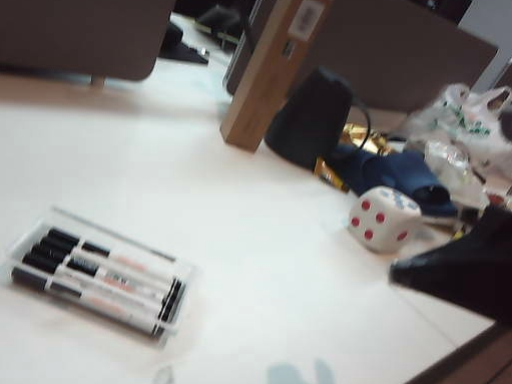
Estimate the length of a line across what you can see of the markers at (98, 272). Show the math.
Actual size ≈ 16.8 cm
Edges: (19, 242), (183, 305)
Apparent size = √((183 − 19)² + (305 − 242)²) = 176 px
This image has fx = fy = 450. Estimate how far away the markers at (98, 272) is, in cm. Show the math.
Depth = focal length × actual size ÷ apparent size = 450 × 16.8 ÷ 176 = 43.0 cm
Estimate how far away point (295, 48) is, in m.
0.777
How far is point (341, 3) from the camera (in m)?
1.023
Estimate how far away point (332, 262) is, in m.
0.655
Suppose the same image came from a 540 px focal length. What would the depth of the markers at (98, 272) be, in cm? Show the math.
Depth = focal length × actual size ÷ apparent size = 540 × 16.8 ÷ 176 = 51.5 cm
